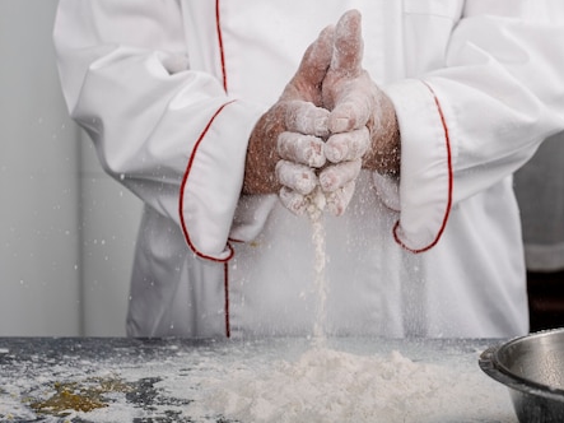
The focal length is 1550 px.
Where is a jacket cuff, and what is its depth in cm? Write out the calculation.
Location: (423, 164)
Edges: (420, 80), (424, 251)
Size in pixels = sqrt((424 - 420)^2 + (251 - 80)^2) = 171 px
Real size ≈ 16.0 cm
Distance = focal length * real size / size in pixels = 1550 * 16.0 / 171 = 145.0 cm
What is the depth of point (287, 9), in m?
1.538
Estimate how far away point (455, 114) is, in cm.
147.0
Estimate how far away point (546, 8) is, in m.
1.577
